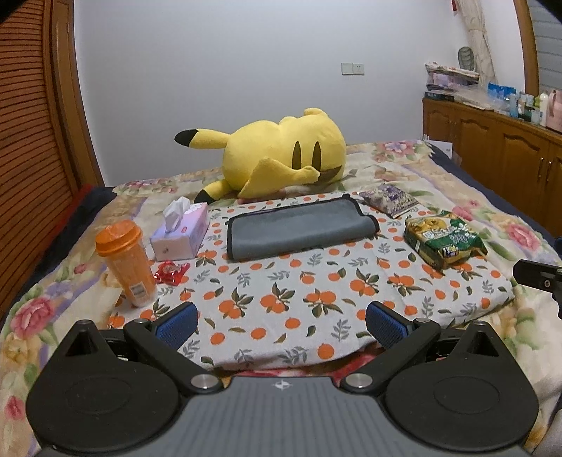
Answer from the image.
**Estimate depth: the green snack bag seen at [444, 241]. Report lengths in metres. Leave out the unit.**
0.409

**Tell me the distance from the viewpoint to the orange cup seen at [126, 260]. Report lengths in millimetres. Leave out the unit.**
348

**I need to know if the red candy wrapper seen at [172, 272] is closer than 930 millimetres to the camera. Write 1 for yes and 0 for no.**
1

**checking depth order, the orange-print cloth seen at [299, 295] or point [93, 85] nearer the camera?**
orange-print cloth seen at [299, 295]

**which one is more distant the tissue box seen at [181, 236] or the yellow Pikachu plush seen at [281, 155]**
yellow Pikachu plush

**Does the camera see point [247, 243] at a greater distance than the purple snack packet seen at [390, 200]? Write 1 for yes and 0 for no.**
0

